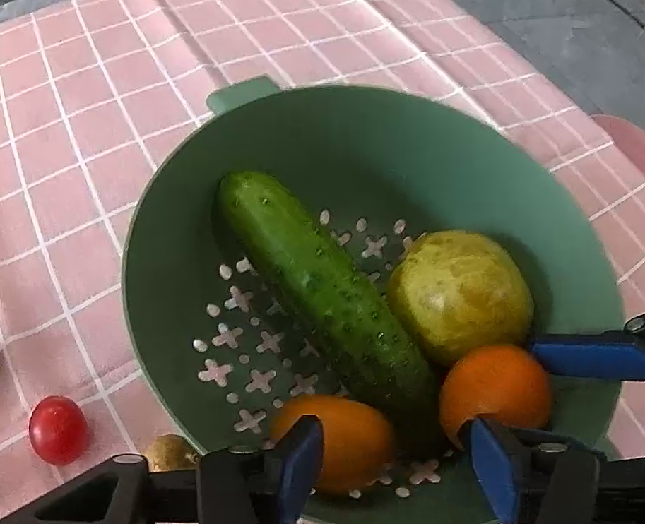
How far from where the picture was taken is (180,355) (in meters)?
0.19

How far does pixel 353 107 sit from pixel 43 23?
0.30 m

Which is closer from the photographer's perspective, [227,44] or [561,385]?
[561,385]

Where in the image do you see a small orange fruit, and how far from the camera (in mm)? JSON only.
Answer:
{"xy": [342, 451], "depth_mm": 161}

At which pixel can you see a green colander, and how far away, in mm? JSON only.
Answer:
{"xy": [366, 126], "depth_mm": 244}

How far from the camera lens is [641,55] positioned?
1.38 m

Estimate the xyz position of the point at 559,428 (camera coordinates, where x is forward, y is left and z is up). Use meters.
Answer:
(0.174, -0.087, -0.062)

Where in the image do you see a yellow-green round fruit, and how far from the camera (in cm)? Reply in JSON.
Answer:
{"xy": [460, 296], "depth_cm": 20.6}

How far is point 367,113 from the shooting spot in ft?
0.78

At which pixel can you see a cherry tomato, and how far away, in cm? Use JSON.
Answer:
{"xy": [56, 429], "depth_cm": 18.4}

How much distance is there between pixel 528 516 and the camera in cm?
8.8

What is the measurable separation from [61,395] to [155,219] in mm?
95

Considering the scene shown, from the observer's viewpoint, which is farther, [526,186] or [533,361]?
[526,186]

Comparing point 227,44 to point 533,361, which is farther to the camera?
point 227,44

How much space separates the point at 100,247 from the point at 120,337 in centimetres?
5.3

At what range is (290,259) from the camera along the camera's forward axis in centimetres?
20.4

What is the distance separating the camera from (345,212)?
0.28m

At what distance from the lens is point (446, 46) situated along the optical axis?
0.41 m

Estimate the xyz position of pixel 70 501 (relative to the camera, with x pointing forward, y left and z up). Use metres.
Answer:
(0.077, 0.045, -0.040)

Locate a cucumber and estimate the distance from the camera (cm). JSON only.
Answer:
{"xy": [323, 287], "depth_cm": 20.2}

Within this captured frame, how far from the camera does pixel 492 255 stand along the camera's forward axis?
0.695 feet

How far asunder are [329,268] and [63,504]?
14.1cm
